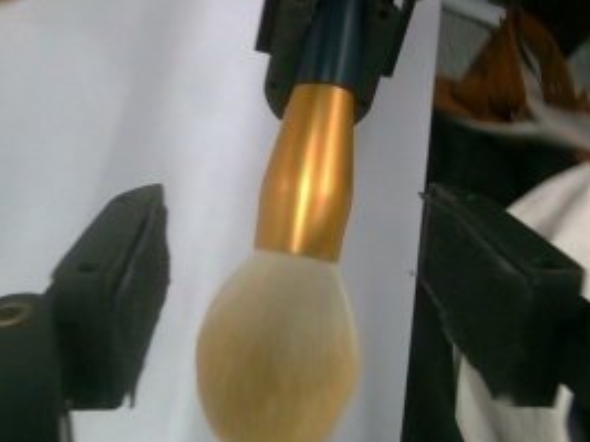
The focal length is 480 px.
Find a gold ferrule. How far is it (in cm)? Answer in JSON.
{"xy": [306, 193], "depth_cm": 12.1}
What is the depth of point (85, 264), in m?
0.073
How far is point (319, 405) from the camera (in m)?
0.107
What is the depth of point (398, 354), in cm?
21.1
